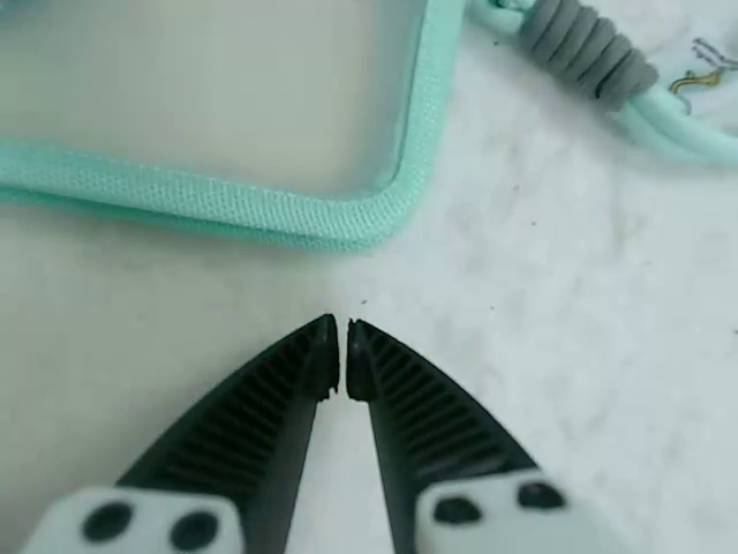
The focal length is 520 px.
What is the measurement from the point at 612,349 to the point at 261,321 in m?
0.123

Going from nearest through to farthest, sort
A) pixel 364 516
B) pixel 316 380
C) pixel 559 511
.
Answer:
pixel 559 511 < pixel 316 380 < pixel 364 516

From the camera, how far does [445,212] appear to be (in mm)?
185

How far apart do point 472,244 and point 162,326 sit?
107 millimetres

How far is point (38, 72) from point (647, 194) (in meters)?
0.217

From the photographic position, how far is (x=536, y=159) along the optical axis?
19.1 cm

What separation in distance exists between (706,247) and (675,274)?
0.016 m

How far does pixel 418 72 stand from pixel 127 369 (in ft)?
0.450

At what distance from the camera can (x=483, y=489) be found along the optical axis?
8.2 cm

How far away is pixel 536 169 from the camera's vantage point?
19.1cm

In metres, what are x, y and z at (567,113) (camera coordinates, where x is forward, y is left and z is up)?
(0.194, -0.069, 0.061)

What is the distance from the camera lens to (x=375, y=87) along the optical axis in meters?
0.185

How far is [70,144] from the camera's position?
0.171m

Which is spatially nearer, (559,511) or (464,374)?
(559,511)

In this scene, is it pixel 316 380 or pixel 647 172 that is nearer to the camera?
pixel 316 380

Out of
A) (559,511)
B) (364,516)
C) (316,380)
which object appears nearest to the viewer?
(559,511)

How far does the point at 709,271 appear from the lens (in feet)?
0.630

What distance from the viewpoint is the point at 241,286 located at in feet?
0.563

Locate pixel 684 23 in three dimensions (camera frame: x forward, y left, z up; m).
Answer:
(0.202, -0.118, 0.099)

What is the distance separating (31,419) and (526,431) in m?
0.157

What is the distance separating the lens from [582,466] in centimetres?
17.7

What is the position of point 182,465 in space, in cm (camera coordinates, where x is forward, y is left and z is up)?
(9.0, 3.4, -3.3)
